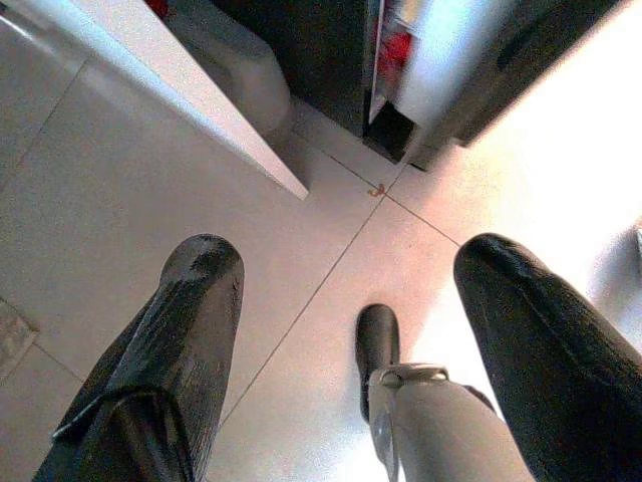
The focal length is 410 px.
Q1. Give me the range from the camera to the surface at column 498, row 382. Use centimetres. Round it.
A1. 9 centimetres

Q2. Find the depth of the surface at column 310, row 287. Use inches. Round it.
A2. 26 inches

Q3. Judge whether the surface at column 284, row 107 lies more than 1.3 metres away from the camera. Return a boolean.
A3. False

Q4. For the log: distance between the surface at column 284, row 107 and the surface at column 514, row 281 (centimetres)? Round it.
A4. 54 centimetres

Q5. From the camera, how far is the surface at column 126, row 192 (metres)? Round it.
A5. 0.71 metres

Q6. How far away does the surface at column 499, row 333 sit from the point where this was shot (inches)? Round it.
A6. 3 inches

